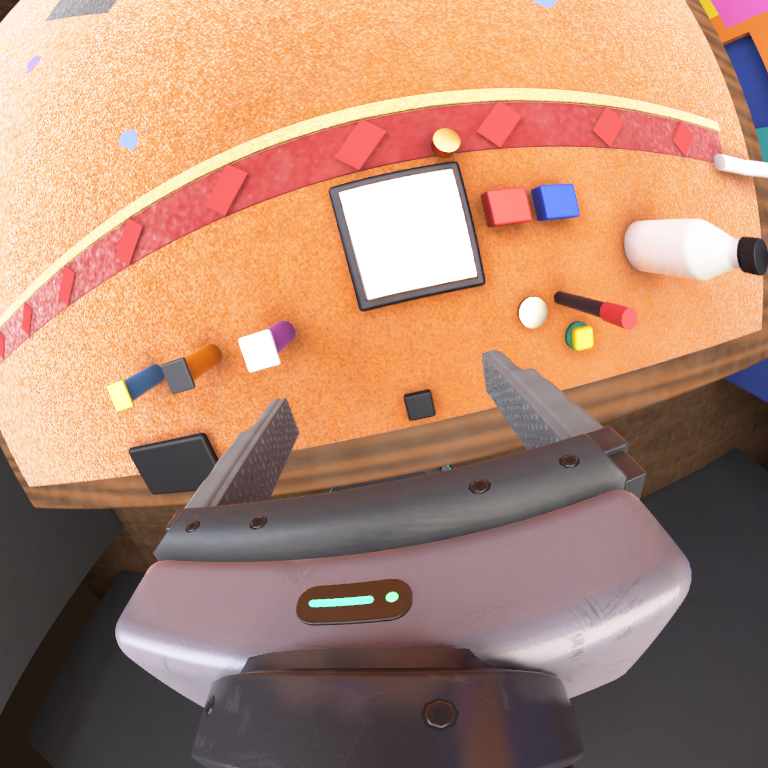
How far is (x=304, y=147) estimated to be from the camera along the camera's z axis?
29.1 centimetres

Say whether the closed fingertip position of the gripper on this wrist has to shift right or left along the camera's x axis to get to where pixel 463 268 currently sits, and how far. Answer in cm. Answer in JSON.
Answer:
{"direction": "right", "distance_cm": 7.9}

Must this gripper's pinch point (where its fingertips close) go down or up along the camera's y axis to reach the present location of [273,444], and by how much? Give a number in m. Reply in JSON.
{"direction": "down", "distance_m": 0.023}

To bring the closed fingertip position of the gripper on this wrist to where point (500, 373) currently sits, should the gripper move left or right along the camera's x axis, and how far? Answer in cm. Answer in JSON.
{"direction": "right", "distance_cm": 5.1}

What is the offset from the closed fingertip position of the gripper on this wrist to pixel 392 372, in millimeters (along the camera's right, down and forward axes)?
(8, -19, 197)

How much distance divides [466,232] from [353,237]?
112 millimetres

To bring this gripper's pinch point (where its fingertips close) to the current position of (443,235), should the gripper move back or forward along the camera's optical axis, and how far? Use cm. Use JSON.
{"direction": "forward", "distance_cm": 12.1}

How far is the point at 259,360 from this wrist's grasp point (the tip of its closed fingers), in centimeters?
15.8

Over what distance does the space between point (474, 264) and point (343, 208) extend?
0.142m

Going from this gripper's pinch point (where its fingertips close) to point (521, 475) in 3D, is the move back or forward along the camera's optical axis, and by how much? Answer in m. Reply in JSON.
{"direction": "back", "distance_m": 0.121}

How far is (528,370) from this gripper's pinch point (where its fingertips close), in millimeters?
79

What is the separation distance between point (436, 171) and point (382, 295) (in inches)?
5.50

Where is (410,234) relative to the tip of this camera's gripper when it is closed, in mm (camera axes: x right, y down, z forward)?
(25, -153, 122)

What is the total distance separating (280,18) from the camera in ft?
0.722

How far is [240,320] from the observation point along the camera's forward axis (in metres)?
0.360

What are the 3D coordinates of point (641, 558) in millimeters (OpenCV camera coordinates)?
(39, 27, 36)

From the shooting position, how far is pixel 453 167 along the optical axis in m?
0.292

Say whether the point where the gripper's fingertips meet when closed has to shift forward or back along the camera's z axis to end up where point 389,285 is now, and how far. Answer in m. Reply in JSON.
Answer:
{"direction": "forward", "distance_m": 0.140}

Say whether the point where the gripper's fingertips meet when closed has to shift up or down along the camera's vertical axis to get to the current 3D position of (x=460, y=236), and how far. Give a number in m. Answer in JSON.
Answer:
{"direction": "up", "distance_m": 0.153}

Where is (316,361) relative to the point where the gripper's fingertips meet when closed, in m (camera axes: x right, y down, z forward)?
(-0.078, -0.032, 0.192)
